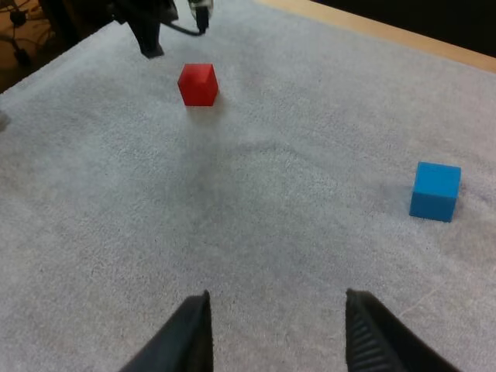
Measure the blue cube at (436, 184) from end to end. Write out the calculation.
Real size ≈ 5.4 cm
Opposite edges: (431, 218), (440, 164)
Size in the image = √((440 − 431)² + (218 − 164)²) = 55 px
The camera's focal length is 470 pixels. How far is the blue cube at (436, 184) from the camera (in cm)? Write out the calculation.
Depth = focal length × real size ÷ size in the image = 470 × 5.4 ÷ 55 = 46.1 cm
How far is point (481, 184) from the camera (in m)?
0.488
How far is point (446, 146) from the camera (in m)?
0.525
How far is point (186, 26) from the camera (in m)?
0.763
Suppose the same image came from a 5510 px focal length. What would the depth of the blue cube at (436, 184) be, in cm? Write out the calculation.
Depth = focal length × real size ÷ size in the image = 5510 × 5.4 ÷ 55 = 541.0 cm
